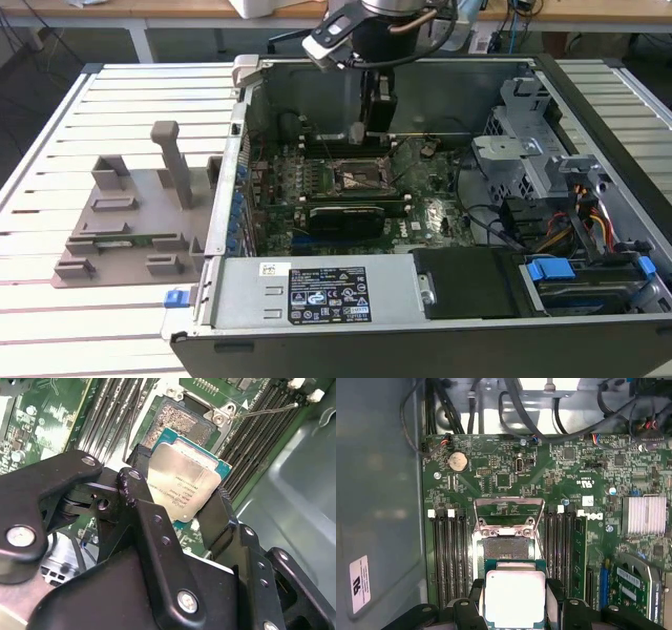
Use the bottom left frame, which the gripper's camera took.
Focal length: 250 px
> please estimate depth for the cpu at <183, 483>
Answer in cm.
around 14.7 centimetres
> Can you measure the spot at pixel <172, 459> to the spot at pixel <211, 445>? Answer in cm.
around 10.1 centimetres
> What's the range from the camera to the spot at pixel <207, 622>? Answer in cm.
around 7.0 centimetres
> What's the distance from my viewpoint to the spot at pixel <172, 459>? Answer in cm.
around 14.0 centimetres
> How far from the camera would you say the spot at pixel <9, 531> is? Answer in cm.
around 6.1 centimetres
